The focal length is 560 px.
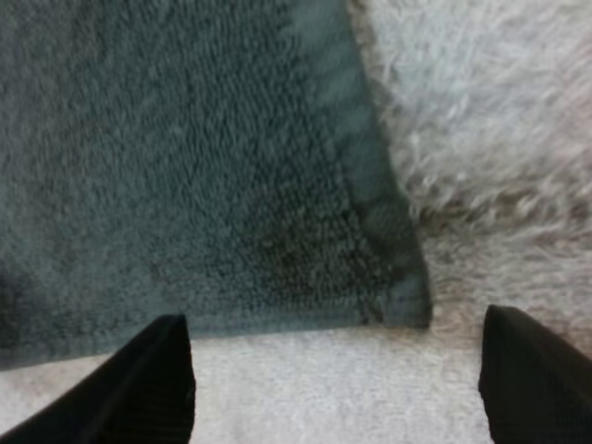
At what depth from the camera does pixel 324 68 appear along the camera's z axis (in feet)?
0.390

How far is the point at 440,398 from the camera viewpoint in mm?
131

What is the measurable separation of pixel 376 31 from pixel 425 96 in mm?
16

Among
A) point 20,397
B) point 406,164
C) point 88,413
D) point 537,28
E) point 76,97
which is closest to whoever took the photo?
point 88,413

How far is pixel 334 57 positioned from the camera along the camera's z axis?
11.7cm

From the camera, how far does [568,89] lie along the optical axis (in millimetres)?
97

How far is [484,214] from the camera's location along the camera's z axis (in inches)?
4.38

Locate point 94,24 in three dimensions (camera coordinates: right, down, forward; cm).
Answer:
(-5.4, -5.4, 14.9)

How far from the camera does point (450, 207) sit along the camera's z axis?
0.114 m

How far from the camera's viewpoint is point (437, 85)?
4.25 inches

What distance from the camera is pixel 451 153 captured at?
0.111 metres

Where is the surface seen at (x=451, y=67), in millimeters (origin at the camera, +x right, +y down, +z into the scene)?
(28, -31, 106)

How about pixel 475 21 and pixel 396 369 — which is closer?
pixel 475 21

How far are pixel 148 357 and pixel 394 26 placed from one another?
0.248ft

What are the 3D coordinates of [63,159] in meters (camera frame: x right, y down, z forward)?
(-0.074, -0.022, 0.176)

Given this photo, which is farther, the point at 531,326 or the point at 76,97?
the point at 76,97

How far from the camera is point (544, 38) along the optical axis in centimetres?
9.6

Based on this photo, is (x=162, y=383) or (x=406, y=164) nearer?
(x=162, y=383)

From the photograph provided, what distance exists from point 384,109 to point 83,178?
102mm

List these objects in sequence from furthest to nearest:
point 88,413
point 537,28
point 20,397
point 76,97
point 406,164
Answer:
point 20,397 > point 76,97 > point 406,164 > point 537,28 > point 88,413

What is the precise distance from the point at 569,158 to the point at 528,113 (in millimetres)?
11
